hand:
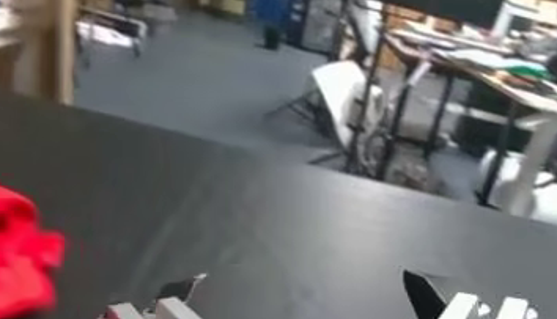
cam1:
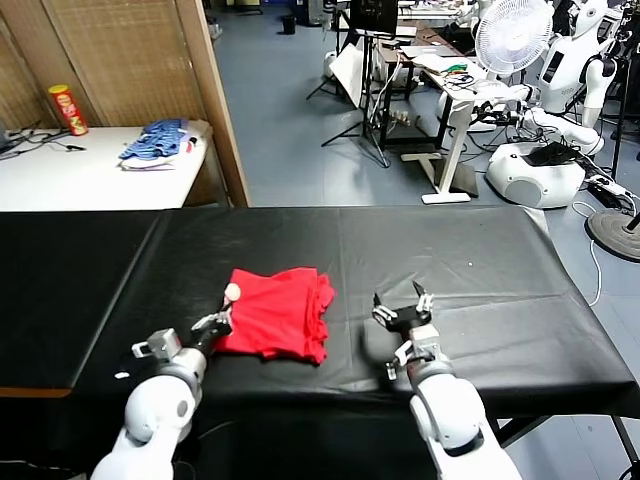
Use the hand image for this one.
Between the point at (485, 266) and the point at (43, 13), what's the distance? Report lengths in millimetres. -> 1087 mm
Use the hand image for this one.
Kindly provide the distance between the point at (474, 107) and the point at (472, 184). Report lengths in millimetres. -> 933 mm
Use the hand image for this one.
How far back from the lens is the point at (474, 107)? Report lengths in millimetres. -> 3753 mm
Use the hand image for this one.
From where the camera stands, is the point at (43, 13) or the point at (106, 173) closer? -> the point at (106, 173)
